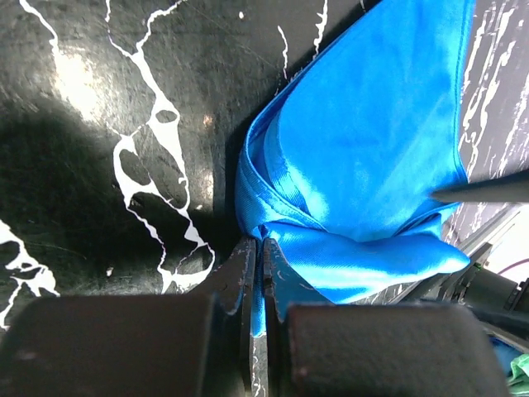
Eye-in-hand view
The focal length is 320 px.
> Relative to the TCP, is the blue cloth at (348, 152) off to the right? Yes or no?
Yes.
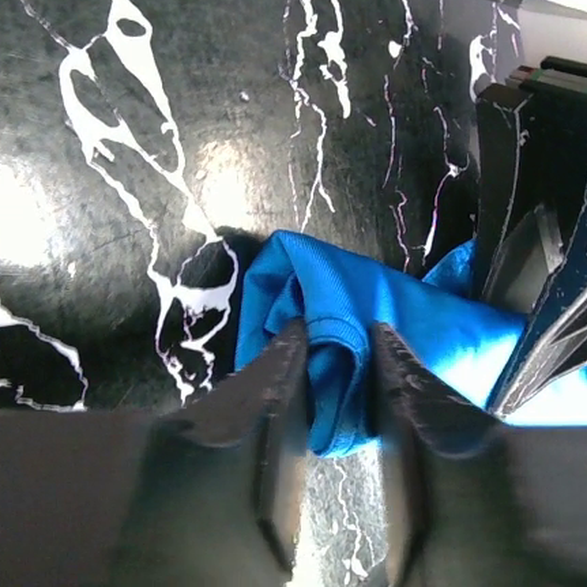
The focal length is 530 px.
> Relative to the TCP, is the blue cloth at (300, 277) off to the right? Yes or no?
No.
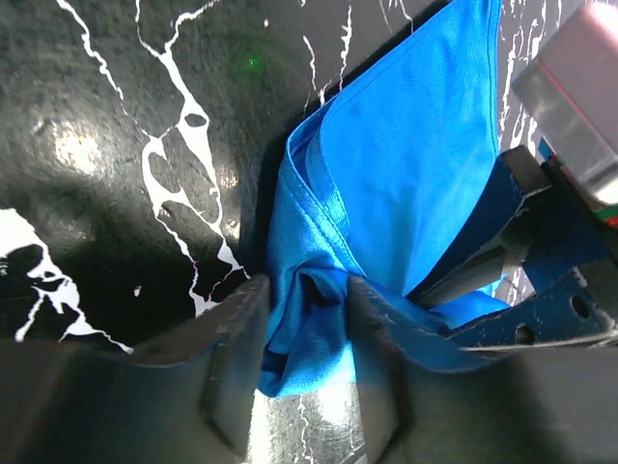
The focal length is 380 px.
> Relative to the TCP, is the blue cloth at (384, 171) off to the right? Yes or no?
Yes.
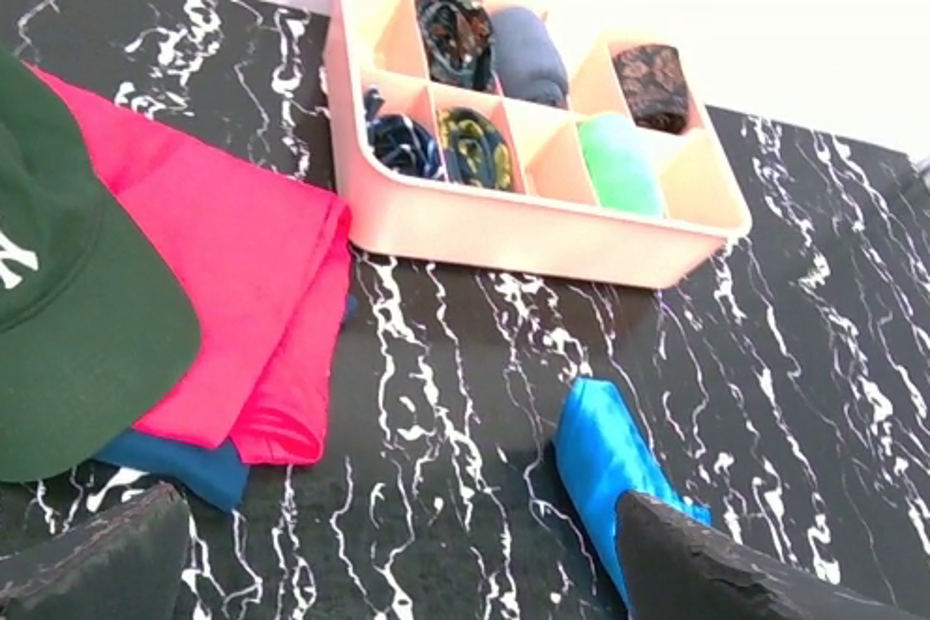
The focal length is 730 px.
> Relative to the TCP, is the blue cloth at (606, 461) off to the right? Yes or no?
Yes.
